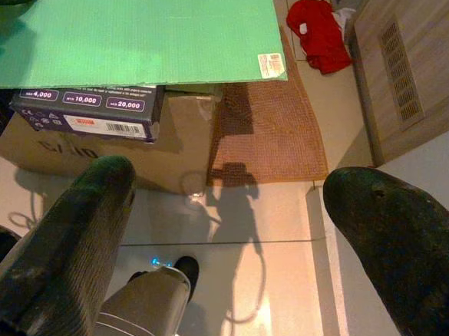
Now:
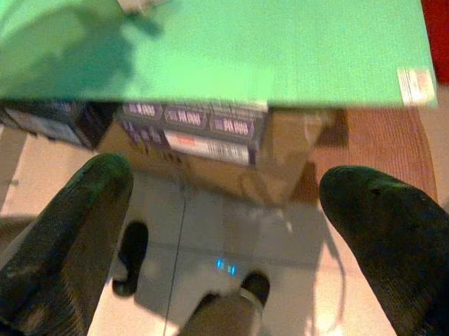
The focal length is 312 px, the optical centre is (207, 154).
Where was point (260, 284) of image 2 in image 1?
[189, 264]
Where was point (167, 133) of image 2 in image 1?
[67, 116]
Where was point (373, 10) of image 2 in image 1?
[236, 2]
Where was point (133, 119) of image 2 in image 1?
[29, 102]
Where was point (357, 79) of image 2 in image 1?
[226, 57]
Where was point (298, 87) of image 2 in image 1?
[180, 66]
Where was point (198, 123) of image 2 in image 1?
[93, 101]
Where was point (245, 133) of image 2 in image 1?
[137, 106]
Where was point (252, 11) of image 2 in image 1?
[137, 4]
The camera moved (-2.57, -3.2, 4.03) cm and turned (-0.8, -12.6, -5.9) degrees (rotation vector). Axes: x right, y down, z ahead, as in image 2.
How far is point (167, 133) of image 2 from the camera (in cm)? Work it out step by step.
Match in image 1: (67, 116)
Lens distortion: small
Without the rotation = (67, 116) rotated by (0.8, 12.6, 5.9) degrees = (147, 104)
Parallax in y = 104 - 133 = -29 px
Pixels from centre = 104 - 154 = -50 px
Depth = (focal length * move down - pixels from centre * move ahead) / parallax = (312 * (-3.2) - (-50) * 4.03) / (-29) = (-998.4 - (-201.5)) / (-29) = -796.9 / (-29) = 27.5 cm
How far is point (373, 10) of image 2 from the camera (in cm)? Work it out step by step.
Match in image 1: (236, 2)
Lens distortion: small
Without the rotation = (236, 2) rotated by (0.8, 12.6, 5.9) degrees = (325, -4)
Parallax in x = 325 - 373 = -48 px
Pixels from centre = 325 - 207 = 118 px
Depth = (focal length * move right - pixels from centre * move ahead) / parallax = (312 * (-2.57) - 118 * 4.03) / (-48) = (-801.84 - 475.54) / (-48) = -1277.38 / (-48) = 26.6 cm
